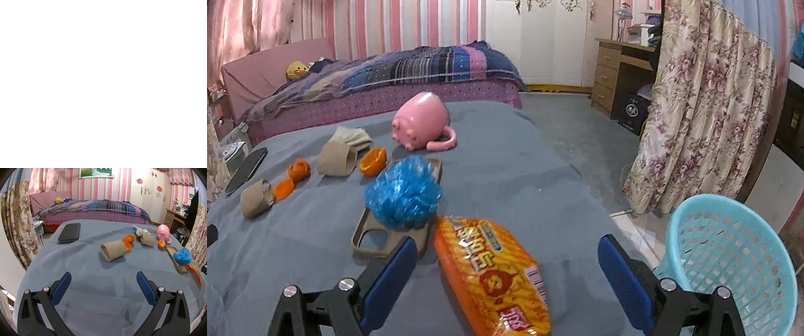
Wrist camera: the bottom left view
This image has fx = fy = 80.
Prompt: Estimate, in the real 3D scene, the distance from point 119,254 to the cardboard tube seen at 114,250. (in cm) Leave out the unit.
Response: 1.7

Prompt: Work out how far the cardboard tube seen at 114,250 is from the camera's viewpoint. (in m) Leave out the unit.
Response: 0.191

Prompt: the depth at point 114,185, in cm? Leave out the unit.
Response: 220.6

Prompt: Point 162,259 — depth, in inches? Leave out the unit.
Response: 8.6

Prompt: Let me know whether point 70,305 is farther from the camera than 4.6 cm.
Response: Yes

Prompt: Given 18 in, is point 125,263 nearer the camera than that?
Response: Yes

